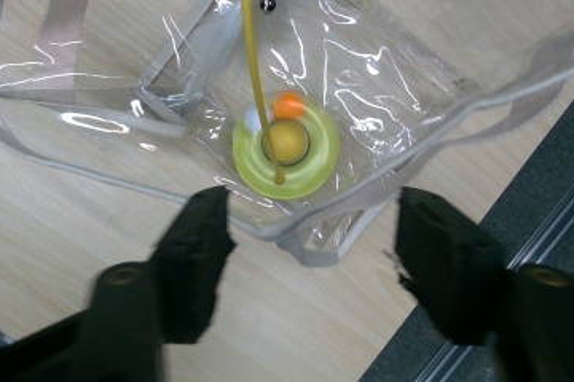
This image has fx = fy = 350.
check: width of the small orange ball at pixel (289, 107) < 4 cm?
A. Yes
B. No
A.
Estimate depth: the bag at pixel (109, 91).
A. 30 cm
B. 7 cm
C. 15 cm
A.
Please estimate how far the small orange ball at pixel (289, 107) lies from the bag at pixel (109, 91).
A. 16 cm
B. 11 cm
A.
